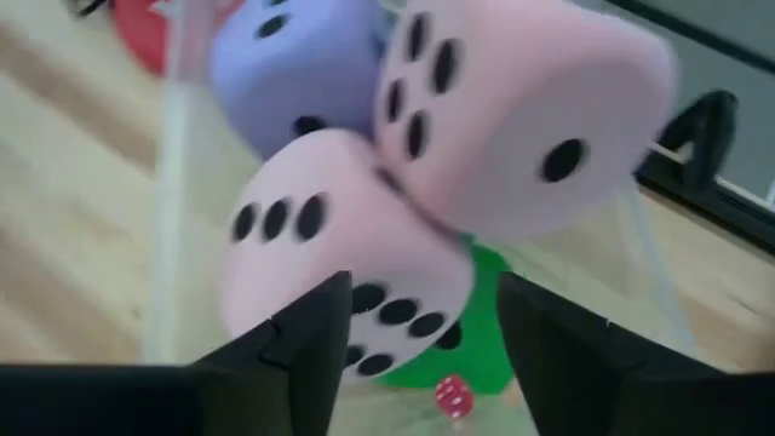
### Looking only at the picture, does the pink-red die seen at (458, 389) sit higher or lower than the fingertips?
Lower.

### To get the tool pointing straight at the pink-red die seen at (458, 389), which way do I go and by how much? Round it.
Right: 0.03 m, down: 0.12 m.

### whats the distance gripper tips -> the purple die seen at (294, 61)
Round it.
~0.12 m.

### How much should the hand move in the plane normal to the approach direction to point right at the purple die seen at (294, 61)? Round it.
Left: 0.05 m, up: 0.06 m.

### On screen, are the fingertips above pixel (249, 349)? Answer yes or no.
Yes.

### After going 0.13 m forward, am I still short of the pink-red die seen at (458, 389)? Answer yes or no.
No.

